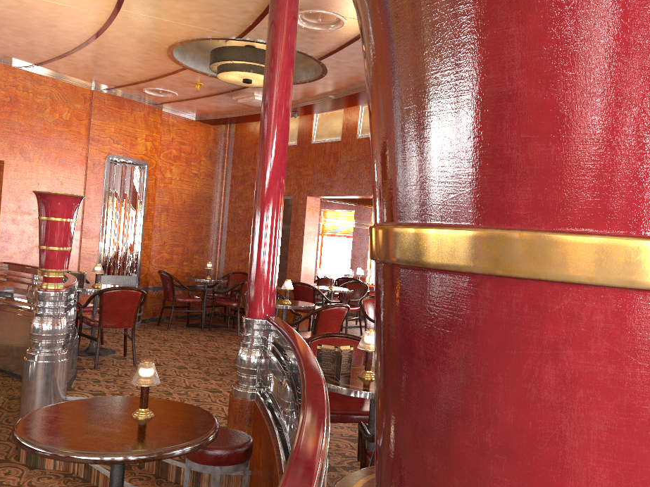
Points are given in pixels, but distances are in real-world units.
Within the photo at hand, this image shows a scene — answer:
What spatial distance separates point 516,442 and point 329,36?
5544 mm

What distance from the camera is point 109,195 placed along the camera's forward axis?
28.7 ft

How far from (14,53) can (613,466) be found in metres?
7.89

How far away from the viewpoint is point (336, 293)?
10.0 metres

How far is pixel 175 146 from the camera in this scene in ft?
31.5

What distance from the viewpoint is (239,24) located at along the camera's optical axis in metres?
5.36

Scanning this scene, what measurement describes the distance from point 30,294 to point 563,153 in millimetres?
7618

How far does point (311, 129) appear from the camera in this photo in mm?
9288

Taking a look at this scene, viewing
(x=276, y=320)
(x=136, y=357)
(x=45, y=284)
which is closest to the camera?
(x=276, y=320)

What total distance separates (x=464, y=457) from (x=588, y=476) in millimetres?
56

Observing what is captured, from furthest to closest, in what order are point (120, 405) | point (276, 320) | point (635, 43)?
1. point (276, 320)
2. point (120, 405)
3. point (635, 43)

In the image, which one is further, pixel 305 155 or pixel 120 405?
pixel 305 155

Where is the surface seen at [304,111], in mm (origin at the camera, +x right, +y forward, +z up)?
(-278, 8534, 1804)

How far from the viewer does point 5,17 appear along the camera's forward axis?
18.7 ft

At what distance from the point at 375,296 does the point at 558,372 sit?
135 millimetres

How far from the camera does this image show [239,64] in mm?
6252

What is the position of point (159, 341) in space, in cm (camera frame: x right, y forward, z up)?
(-206, 781, -122)

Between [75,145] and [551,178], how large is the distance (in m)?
8.62

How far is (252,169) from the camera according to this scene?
10198 millimetres

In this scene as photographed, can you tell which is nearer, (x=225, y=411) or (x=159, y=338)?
(x=225, y=411)

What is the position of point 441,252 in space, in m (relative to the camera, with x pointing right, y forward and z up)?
(0.06, 0.30, 0.00)

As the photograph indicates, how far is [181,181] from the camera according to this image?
976cm

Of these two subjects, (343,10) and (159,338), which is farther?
(159,338)
